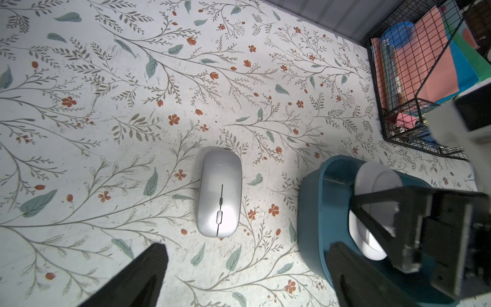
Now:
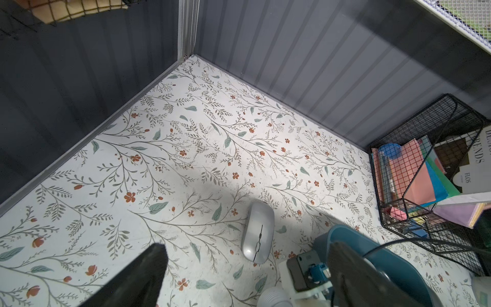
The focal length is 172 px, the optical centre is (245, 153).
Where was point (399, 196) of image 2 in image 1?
[410, 96]
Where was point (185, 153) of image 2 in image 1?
[73, 101]
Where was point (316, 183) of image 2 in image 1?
[299, 104]
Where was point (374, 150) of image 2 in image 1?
[374, 40]
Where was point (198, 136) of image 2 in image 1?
[94, 67]
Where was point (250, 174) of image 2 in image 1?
[198, 112]
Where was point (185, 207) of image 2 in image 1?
[92, 190]
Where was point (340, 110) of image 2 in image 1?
out of view
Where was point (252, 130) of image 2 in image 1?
[192, 41]
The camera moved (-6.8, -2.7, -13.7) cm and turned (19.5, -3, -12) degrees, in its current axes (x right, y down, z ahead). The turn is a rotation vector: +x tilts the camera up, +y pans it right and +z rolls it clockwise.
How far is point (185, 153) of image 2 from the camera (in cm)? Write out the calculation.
In image 1: (73, 101)
Lens distortion: small
With the camera's turn undone = (73, 101) rotated by (-19.5, 3, 12) degrees = (108, 132)
Parallax in x = 108 - 185 = -77 px
Pixels from centre = 108 - 245 = -137 px
Depth = (focal length * move right - pixels from centre * move ahead) / parallax = (172 * (-6.8) - (-137) * (-13.7)) / (-77) = (-1169.6 - 1876.9) / (-77) = -3046.5 / (-77) = 39.6 cm
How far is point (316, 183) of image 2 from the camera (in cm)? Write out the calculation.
In image 1: (299, 104)
Lens distortion: small
With the camera's turn undone = (299, 104) rotated by (-19.5, 3, 12) degrees = (310, 176)
Parallax in y = 176 - 183 = -7 px, too small to triangulate
Depth ~ 47.8 cm
